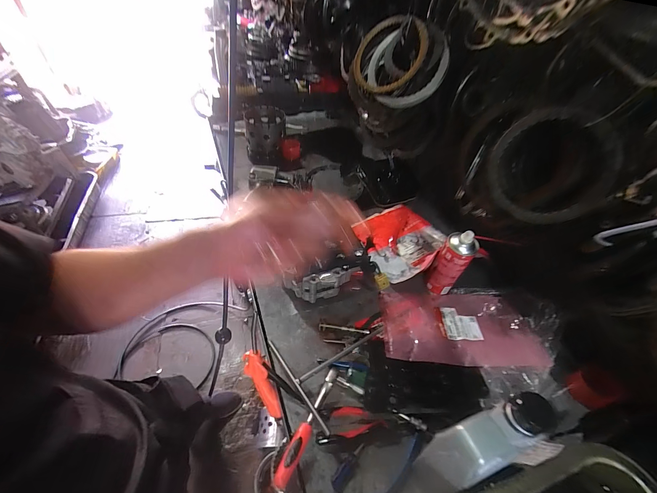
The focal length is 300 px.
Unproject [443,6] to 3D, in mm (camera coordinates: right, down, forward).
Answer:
(245, -510, 639)

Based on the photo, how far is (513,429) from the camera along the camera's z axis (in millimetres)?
349

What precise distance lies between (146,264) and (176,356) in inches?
50.39

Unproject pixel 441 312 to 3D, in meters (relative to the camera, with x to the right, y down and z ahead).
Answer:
(0.255, 0.150, 0.679)

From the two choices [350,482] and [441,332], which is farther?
[441,332]

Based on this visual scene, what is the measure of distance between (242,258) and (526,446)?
377mm

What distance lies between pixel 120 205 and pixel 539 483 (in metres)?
2.607

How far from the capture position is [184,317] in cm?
151.6

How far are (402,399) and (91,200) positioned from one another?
256.4 cm

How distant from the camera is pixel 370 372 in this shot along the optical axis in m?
0.554

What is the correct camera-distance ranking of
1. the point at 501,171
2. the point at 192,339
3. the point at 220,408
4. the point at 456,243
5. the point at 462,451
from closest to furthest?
the point at 462,451 → the point at 501,171 → the point at 456,243 → the point at 220,408 → the point at 192,339

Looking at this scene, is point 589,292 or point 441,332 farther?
point 441,332

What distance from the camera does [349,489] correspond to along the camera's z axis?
0.450 m

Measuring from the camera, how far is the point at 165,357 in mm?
1378

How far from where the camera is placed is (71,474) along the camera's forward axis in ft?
0.813

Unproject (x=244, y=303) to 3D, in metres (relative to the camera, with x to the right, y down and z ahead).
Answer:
(-0.438, 0.298, 1.558)

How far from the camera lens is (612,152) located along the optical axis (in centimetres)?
41.7

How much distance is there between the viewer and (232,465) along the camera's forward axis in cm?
110.5

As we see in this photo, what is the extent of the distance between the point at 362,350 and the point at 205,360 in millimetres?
1039

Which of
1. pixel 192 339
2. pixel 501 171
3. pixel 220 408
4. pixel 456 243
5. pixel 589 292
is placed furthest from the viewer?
pixel 192 339

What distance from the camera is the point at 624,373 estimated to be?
22.06 inches

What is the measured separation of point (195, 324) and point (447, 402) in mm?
1289
